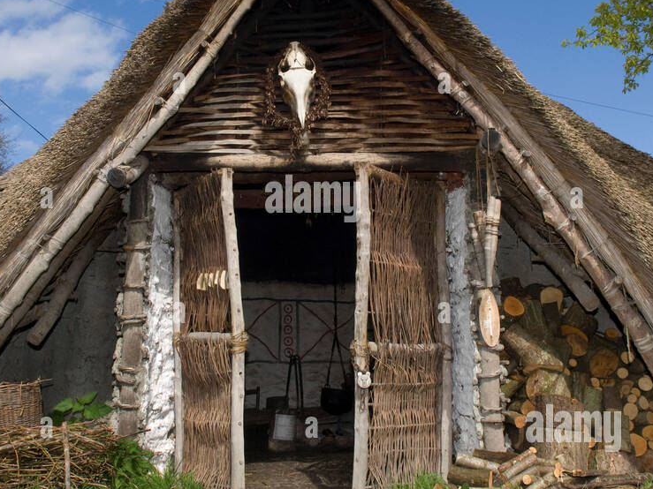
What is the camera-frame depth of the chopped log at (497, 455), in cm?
604.3
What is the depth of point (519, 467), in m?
5.70
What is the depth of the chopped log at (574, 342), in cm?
663.3
